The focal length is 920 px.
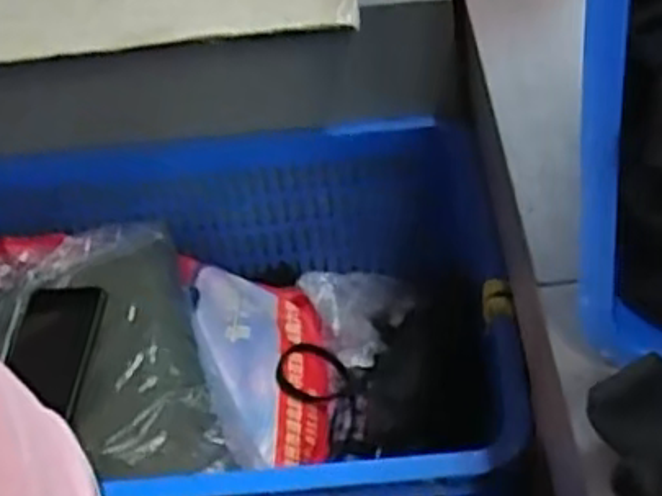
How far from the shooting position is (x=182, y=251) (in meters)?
1.014

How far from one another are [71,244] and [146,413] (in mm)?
228

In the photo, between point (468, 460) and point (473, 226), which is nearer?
point (468, 460)

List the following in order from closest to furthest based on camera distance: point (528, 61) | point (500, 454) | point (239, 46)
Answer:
point (500, 454) → point (528, 61) → point (239, 46)

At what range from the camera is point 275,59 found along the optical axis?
2.779 ft

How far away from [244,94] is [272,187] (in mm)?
119

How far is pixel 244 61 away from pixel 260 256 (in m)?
0.244

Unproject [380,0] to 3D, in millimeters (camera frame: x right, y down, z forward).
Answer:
(46, -232, 846)

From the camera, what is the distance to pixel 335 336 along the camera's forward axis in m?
1.008

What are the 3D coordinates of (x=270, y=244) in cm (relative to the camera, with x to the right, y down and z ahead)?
(-6.4, -0.6, 101.1)

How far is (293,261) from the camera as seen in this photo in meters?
1.025

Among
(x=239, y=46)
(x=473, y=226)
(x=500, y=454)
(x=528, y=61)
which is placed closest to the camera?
(x=500, y=454)

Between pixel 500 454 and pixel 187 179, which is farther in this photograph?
pixel 187 179

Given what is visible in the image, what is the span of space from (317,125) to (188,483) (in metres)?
0.385

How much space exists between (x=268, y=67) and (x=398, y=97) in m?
0.126

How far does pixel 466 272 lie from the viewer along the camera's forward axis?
3.233ft

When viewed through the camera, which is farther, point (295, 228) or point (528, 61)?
point (295, 228)

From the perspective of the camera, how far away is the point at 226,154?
95.5cm

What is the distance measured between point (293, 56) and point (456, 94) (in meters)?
0.159

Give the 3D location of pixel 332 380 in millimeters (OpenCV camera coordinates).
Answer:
(3, 132, 970)

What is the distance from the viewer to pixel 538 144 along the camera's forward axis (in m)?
0.675

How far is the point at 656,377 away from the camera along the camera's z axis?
44.1cm

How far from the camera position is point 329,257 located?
40.23 inches
